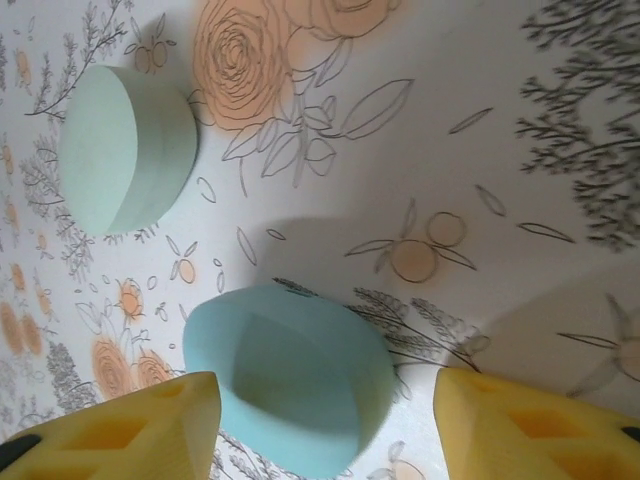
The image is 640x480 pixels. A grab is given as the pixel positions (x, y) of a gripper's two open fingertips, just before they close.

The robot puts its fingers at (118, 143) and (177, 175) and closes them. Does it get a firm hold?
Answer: No

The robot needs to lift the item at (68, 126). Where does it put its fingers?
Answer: [[100, 52], [230, 210]]

